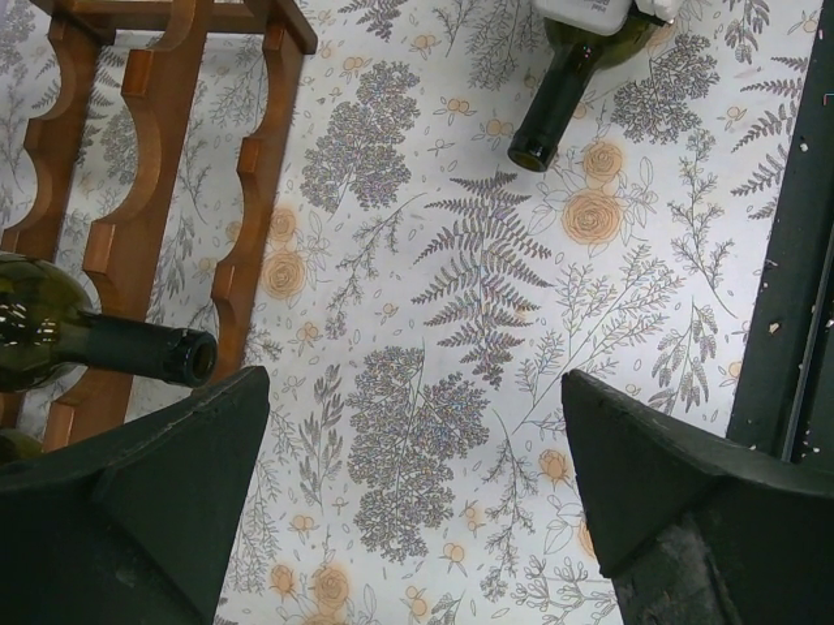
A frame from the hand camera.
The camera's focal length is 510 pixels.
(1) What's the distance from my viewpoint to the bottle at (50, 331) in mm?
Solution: approx. 257 mm
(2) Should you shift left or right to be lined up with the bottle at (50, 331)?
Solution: left
